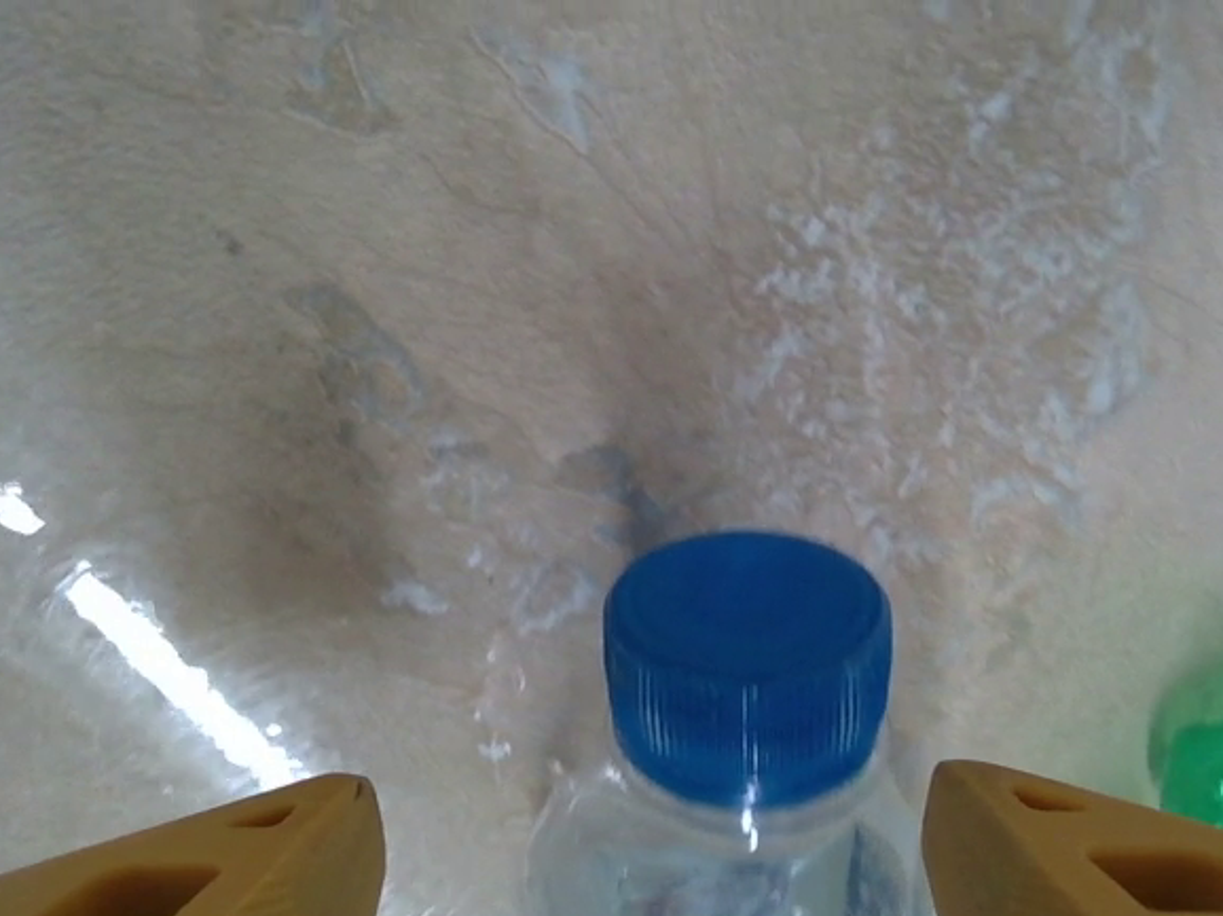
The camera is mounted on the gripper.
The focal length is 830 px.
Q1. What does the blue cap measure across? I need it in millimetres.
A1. Approximately 30 millimeters.

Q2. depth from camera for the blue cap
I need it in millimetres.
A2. About 86 millimeters from the camera.

